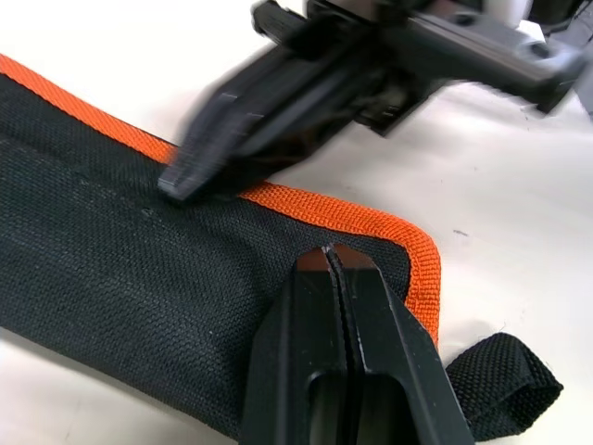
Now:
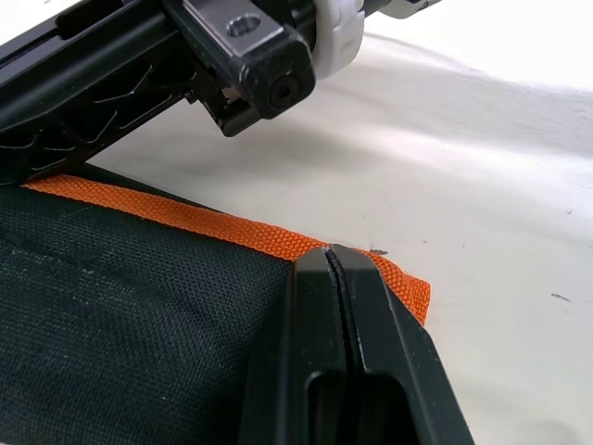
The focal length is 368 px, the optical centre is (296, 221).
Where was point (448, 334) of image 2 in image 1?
hidden
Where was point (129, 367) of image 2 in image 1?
moved
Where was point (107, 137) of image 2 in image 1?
moved
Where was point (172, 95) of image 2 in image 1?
moved
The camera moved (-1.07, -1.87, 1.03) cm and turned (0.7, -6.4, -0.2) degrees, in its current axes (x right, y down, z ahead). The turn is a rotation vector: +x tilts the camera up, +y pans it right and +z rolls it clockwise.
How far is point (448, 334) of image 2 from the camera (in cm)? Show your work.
In image 1: hidden, so can't triangulate
Estimated depth: about 9.9 cm
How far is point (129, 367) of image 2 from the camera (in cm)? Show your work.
In image 1: it moved, so can't triangulate
Estimated depth: about 7.8 cm
